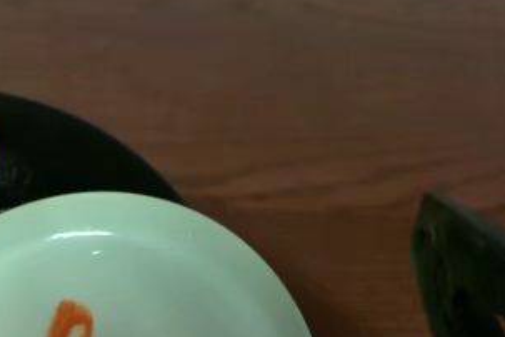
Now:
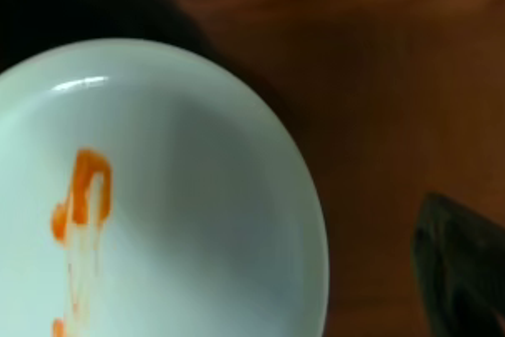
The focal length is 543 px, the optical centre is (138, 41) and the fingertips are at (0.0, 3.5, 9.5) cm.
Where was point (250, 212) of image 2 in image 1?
out of view
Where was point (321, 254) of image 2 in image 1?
out of view
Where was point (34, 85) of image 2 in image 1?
[28, 231]
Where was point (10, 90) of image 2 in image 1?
[4, 232]
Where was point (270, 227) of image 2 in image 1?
out of view
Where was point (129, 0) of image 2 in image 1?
[127, 172]
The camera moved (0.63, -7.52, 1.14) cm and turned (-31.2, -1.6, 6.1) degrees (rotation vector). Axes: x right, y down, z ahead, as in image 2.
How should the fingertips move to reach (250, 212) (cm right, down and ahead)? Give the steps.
In image 1: out of view, so can't triangulate
Depth ≈ 23.6 cm
Right of the camera = (x - centre x) * depth / focal length = (250 - 138) * 23.6 / 543 = 4.9 cm
Down from the camera = (y - centre y) * depth / focal length = (212 - 41) * 23.6 / 543 = 7.4 cm
Offset = (right, down, depth) - fingertips = (4.9, 7.4, 23.6) - (0.0, 3.5, 9.5) = (4.9, 3.9, 14.1) cm
Between the fingers? no
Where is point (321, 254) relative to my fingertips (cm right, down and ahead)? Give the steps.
In image 1: out of view, so can't triangulate
Depth ≈ 21.9 cm
Right of the camera = (x - centre x) * depth / focal length = (321 - 138) * 21.9 / 543 = 7.4 cm
Down from the camera = (y - centre y) * depth / focal length = (254 - 41) * 21.9 / 543 = 8.6 cm
Offset = (right, down, depth) - fingertips = (7.4, 8.6, 21.9) - (0.0, 3.5, 9.5) = (7.4, 5.1, 12.4) cm
Between the fingers? no
